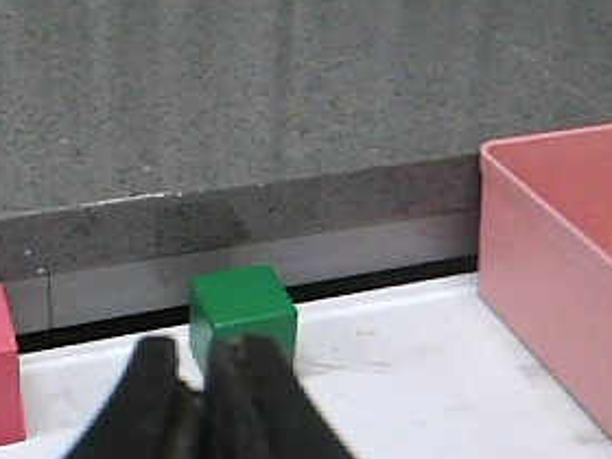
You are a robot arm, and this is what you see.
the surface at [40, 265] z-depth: 0.581 m
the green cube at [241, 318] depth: 0.571 m
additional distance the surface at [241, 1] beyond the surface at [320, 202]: 0.232 m
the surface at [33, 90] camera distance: 0.692 m
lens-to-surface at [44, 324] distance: 0.612 m
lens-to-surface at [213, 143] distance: 0.640 m
